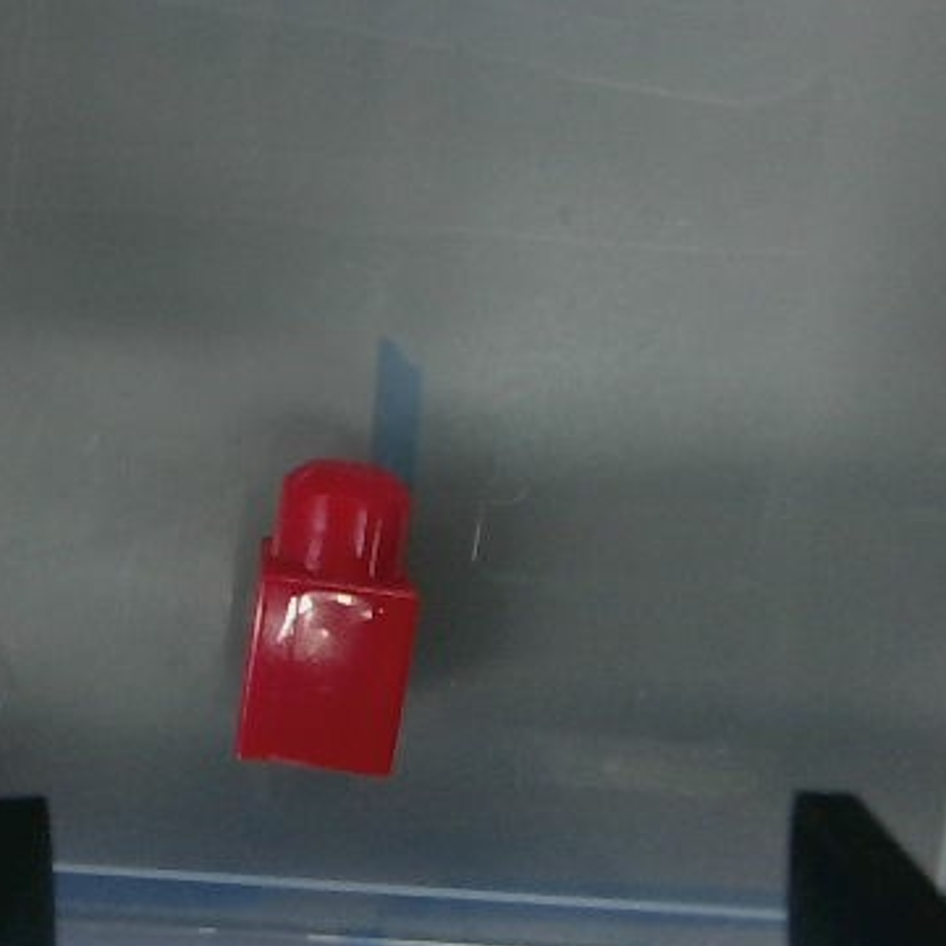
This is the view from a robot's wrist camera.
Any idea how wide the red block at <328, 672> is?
31 millimeters.

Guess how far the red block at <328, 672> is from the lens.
237 millimeters.

